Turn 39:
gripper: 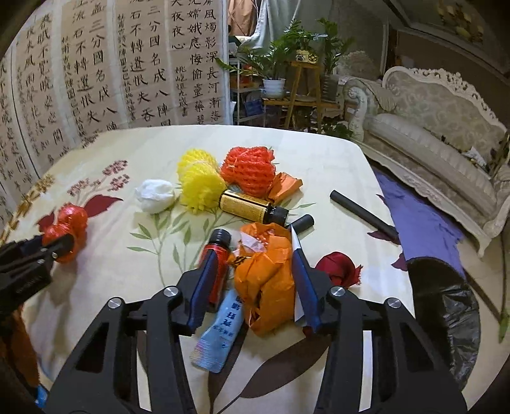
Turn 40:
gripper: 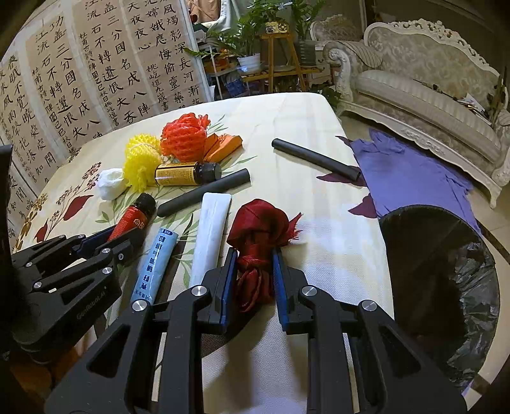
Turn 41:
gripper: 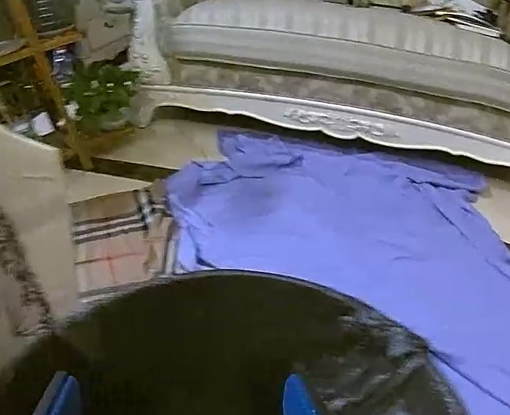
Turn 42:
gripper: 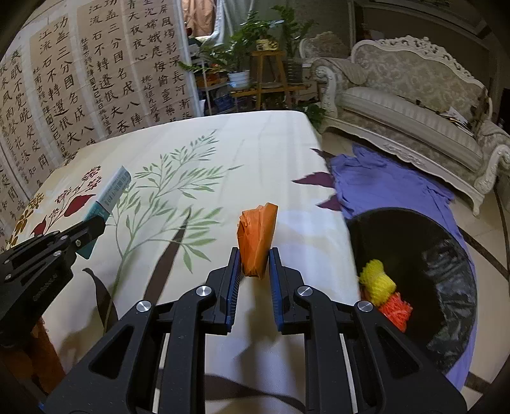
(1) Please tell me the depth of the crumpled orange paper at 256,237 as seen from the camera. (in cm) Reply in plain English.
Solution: That's 12.0 cm.
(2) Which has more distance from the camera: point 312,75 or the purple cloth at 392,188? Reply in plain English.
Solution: Point 312,75 lies farther out.
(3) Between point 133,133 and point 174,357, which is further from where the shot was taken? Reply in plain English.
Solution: Point 133,133 is further away.
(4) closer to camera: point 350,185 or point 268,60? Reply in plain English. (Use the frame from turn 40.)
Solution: Closer: point 350,185
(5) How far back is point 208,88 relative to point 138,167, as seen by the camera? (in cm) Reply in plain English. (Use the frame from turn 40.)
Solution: by 87.1 cm
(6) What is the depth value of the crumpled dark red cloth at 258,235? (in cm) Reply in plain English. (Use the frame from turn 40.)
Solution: Roughly 11.5 cm from the viewpoint.
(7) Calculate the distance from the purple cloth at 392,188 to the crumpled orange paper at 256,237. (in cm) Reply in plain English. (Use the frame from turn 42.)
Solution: Estimated: 130.9 cm.
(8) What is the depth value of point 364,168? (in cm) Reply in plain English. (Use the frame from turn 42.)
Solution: The depth is 123.0 cm.
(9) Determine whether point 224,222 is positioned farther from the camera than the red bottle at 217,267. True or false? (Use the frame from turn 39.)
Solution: True.
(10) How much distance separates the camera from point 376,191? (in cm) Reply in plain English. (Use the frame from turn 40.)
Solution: I'd estimate 92.1 cm.
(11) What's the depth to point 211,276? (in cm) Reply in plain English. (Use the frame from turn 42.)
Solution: Approximately 9.3 cm.
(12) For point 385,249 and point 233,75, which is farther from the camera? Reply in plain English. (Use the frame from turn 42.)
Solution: Point 233,75, I'd say.
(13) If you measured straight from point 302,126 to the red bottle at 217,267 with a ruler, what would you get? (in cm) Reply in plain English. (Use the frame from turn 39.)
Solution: Somewhere around 147.6 cm.
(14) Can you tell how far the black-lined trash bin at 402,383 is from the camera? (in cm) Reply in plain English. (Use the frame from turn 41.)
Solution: I'd estimate 23.9 cm.
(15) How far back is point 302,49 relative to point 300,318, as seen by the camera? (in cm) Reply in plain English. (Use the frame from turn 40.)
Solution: 93.4 cm farther.
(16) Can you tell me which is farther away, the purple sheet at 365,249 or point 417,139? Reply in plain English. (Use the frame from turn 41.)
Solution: Point 417,139 lies farther out.
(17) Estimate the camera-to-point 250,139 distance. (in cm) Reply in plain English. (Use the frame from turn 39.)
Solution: Somewhere near 36.0 cm.
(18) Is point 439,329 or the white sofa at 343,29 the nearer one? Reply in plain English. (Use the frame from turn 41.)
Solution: Going with point 439,329.
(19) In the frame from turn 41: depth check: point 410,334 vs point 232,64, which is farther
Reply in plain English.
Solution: Point 232,64 is deeper.
